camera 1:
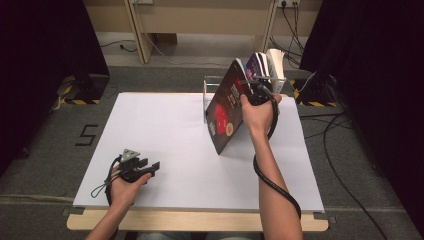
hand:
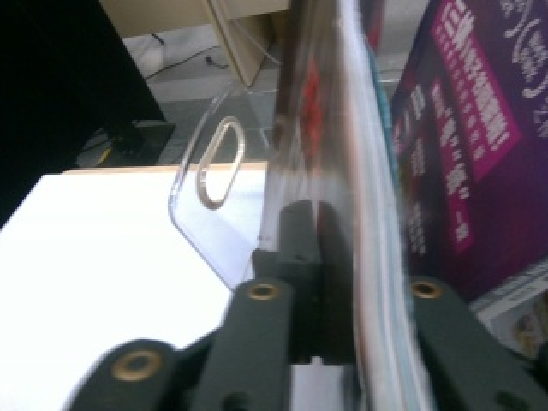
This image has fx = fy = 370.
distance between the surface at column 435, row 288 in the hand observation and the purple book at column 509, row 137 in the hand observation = 7.1 centimetres.
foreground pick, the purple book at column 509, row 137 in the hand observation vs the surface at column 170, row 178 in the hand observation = The purple book at column 509, row 137 in the hand observation.
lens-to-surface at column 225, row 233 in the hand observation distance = 29.0 centimetres.
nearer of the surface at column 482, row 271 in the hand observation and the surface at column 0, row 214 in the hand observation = The surface at column 482, row 271 in the hand observation.
